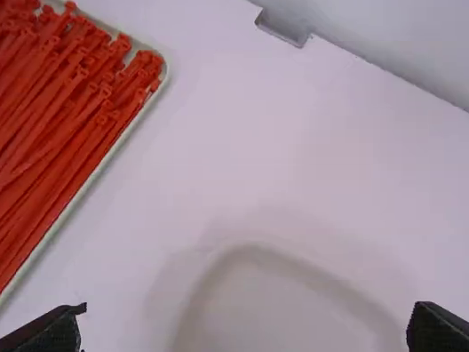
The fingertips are 20.9 cm off the table.
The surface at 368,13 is 4.0 cm above the table.
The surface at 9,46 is 1.7 cm above the table.
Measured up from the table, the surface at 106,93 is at 1.8 cm.
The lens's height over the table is 30.8 cm.
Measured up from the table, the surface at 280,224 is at 0.0 cm.
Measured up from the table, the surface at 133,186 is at 0.0 cm.
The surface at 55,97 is 1.5 cm above the table.
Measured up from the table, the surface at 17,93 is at 1.6 cm.
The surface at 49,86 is 1.6 cm above the table.
